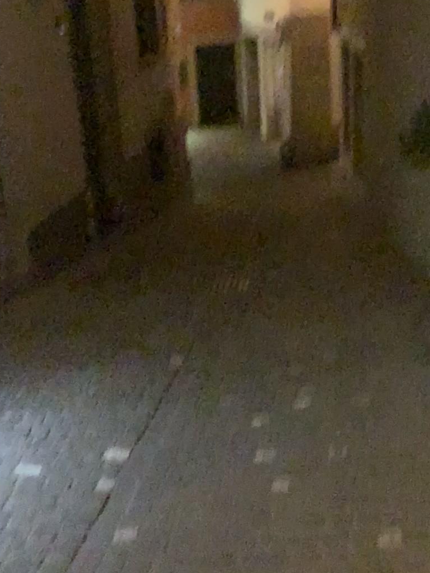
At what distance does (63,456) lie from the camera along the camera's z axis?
3940mm

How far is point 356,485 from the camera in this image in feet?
11.9

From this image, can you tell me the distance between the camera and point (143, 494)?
145 inches

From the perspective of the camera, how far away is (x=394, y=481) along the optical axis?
364 centimetres

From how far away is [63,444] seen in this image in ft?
13.2
